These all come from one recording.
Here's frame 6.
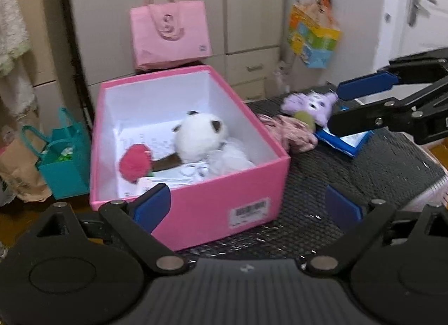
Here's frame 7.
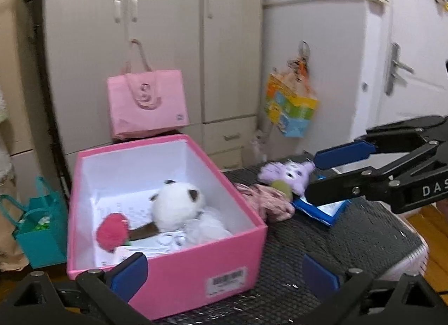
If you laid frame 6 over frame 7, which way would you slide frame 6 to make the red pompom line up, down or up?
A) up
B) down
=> B)
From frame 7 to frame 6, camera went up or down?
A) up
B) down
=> B)
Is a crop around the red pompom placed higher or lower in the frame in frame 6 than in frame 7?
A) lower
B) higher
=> B)
